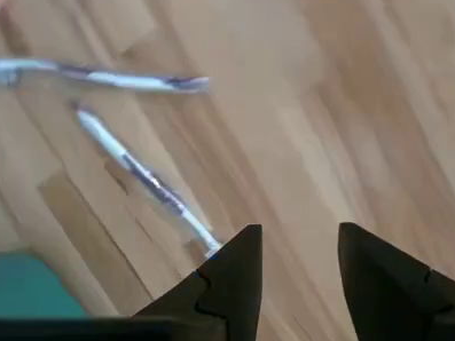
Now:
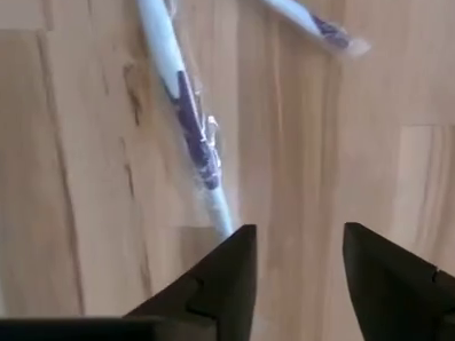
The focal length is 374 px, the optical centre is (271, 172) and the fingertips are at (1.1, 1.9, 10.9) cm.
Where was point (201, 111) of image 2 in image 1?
[150, 169]
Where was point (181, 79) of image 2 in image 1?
[127, 159]
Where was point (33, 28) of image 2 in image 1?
[58, 169]
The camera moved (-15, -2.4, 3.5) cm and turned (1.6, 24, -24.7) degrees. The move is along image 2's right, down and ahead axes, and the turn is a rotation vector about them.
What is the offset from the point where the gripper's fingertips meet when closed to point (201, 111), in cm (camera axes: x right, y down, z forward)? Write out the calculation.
Same point in image 1: (150, 169)
Lens distortion: small
Without the rotation = (150, 169) rotated by (-1.6, -24, 24.7) degrees = (-43, 77)
Parallax in x = -43 - 201 = -244 px
Pixels from centre = -43 - 271 = -314 px
Depth = (focal length * move right - pixels from centre * move ahead) / parallax = (374 * (-15) - (-314) * 3.5) / (-244) = (-5610 - (-1099)) / (-244) = -4511 / (-244) = 18.5 cm
Right of the camera = (x - centre x) * depth / focal length = (201 - 271) * 18.5 / 374 = -3.5 cm
Down from the camera = (y - centre y) * depth / focal length = (111 - 172) * 18.5 / 374 = -3.0 cm
From the fingertips = (right, down, depth) - fingertips = (-3.5, -3.0, 18.5) - (1.1, 1.9, 10.9) = (-4.6, -4.9, 7.6) cm
Between the fingers? no
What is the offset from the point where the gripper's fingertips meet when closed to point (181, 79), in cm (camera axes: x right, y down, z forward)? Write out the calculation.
Same point in image 1: (127, 159)
Lens distortion: small
Without the rotation = (127, 159) rotated by (-1.6, -24, 24.7) degrees = (-71, 50)
Parallax in x = -71 - 181 = -252 px
Pixels from centre = -71 - 271 = -342 px
Depth = (focal length * move right - pixels from centre * move ahead) / parallax = (374 * (-15) - (-342) * 3.5) / (-252) = (-5610 - (-1197)) / (-252) = -4413 / (-252) = 17.5 cm
Right of the camera = (x - centre x) * depth / focal length = (181 - 271) * 17.5 / 374 = -4.2 cm
Down from the camera = (y - centre y) * depth / focal length = (79 - 172) * 17.5 / 374 = -4.4 cm
From the fingertips = (right, down, depth) - fingertips = (-4.2, -4.4, 17.5) - (1.1, 1.9, 10.9) = (-5.3, -6.3, 6.6) cm
Between the fingers? no
